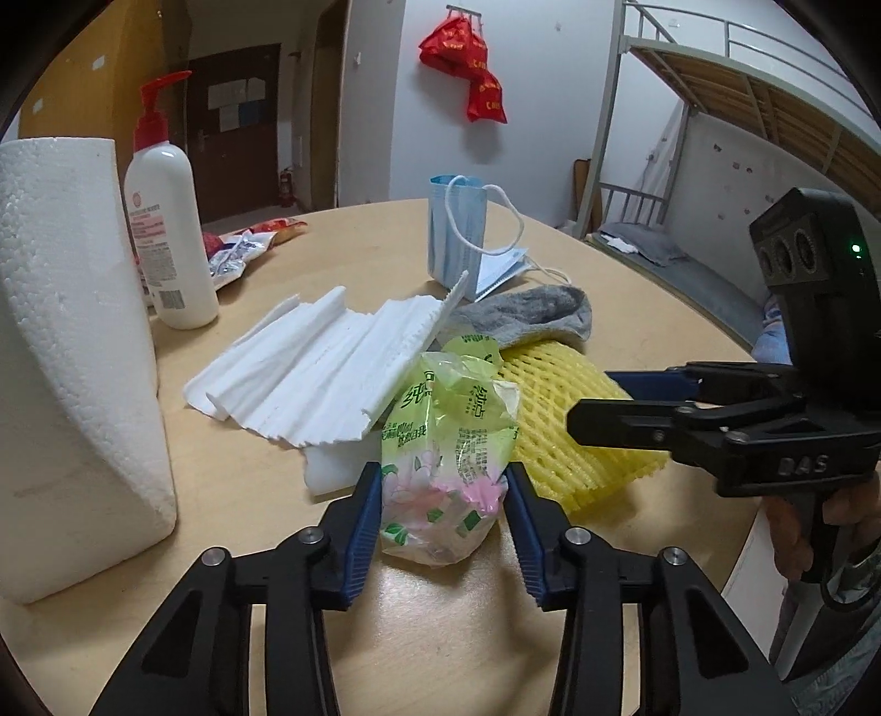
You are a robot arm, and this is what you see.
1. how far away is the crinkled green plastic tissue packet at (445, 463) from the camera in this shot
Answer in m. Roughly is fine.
It's roughly 0.10 meters from the lens.
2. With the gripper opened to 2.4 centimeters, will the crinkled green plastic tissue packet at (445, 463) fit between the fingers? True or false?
false
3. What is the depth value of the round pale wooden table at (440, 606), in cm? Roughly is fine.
Somewhere near 10 centimeters.
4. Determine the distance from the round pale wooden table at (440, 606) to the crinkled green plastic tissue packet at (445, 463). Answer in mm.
About 57 millimeters.
